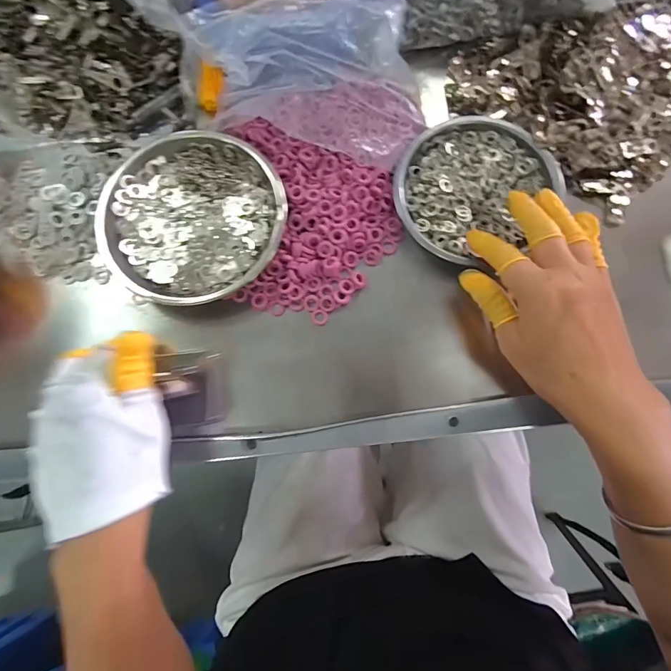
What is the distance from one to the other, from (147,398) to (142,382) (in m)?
0.01

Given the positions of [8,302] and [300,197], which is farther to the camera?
[8,302]

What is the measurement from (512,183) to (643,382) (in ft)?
0.59

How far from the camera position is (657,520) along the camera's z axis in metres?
0.26

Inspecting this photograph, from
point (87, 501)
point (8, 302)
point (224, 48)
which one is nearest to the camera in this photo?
point (87, 501)

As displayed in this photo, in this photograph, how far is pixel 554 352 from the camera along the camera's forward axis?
246 mm

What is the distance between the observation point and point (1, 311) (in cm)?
36.5

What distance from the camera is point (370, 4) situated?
0.921 ft

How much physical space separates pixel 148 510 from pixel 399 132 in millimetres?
338

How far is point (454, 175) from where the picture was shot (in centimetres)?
32.5

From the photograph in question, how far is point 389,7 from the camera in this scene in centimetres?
28.5

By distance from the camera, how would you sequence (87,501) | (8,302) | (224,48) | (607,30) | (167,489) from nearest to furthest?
(87,501) → (167,489) → (224,48) → (607,30) → (8,302)

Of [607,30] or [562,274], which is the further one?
[607,30]

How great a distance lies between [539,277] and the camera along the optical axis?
25.2 centimetres

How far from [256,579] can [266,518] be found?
0.183 feet

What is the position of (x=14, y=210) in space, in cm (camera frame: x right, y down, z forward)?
(-27.7, -10.8, 34.3)

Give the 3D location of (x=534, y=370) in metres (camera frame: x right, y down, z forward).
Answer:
(0.128, 0.022, 0.258)

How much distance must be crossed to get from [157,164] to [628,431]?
396 millimetres

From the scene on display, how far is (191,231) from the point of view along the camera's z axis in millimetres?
329

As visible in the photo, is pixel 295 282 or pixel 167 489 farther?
pixel 295 282

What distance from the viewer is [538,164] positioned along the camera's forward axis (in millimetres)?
325

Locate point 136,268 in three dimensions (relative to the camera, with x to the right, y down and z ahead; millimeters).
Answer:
(-162, -55, 325)

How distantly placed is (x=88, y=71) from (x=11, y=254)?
6.77 inches
